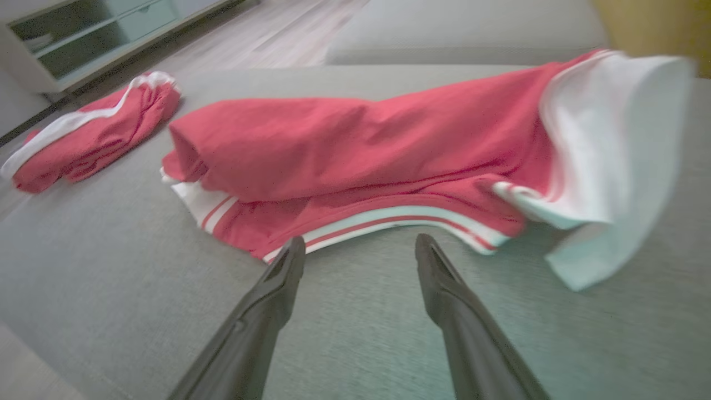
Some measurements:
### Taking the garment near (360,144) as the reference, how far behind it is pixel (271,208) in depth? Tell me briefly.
4.5 cm farther.

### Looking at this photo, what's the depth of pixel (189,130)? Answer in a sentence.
It's 16.6 cm away.

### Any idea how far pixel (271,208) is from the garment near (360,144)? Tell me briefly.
roughly 9.4 cm

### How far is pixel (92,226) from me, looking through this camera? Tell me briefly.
About 27.7 cm.

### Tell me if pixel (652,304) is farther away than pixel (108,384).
no

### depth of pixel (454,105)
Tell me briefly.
17.4 cm or so.

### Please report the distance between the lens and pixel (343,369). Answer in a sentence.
It's roughly 15.8 cm from the lens.

